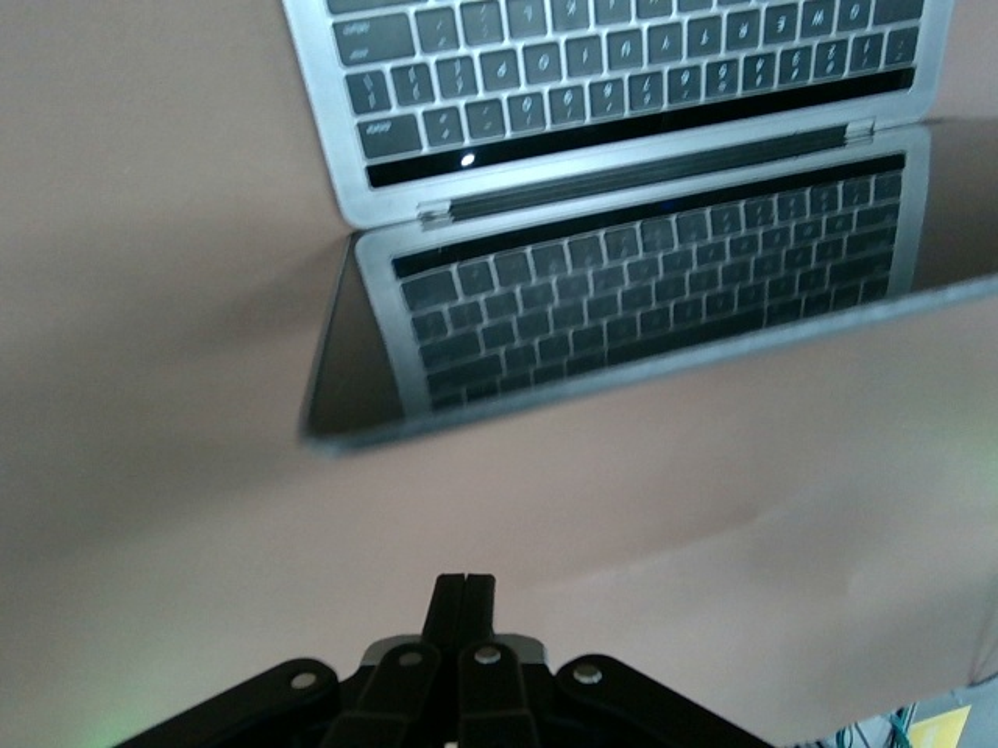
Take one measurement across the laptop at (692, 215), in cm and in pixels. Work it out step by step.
Physical size ≈ 24.2 cm
Endpoints: (345, 215), (920, 215)
Size in pixels = 920 - 345 = 575 px
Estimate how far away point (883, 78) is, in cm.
29.7
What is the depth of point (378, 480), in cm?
35.0
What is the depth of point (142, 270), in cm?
27.1
